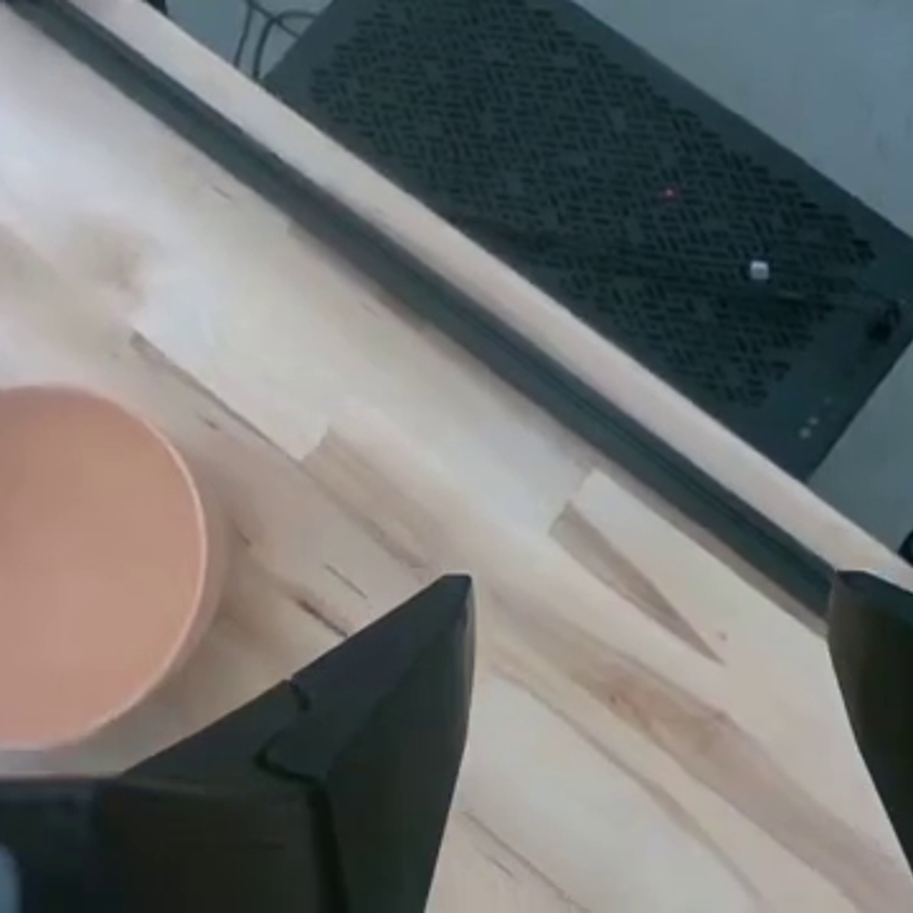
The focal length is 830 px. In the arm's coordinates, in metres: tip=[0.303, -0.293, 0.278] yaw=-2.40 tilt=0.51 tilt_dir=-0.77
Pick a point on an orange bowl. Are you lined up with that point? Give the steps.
Orange bowl: pixel (31, 592)
Going straight down, the gripper lands at: (615, 589)
Error right in the picture ≈ -0.284 m
Error up in the picture ≈ -0.004 m
Picture right, in the arm's axes = (cos(yaw), sin(yaw)) = (cos(-2.40), sin(-2.40)) = (-0.737, -0.675)
Picture up, in the arm's axes = (-sin(yaw), cos(yaw)) = (0.675, -0.737)
Move = error right × picture right + error up × picture up = -0.284 × (-0.737, -0.675) + (-0.004) × (0.675, -0.737) = (0.207, 0.195) m
Target = tip + move = (0.303, -0.293) + (0.207, 0.195) = (0.510, -0.098) m
Length of the move = √(0.207² + 0.195²) = 0.284 m
Lined up (within 0.02 m)? 0.284 ≥ 0.02, so no
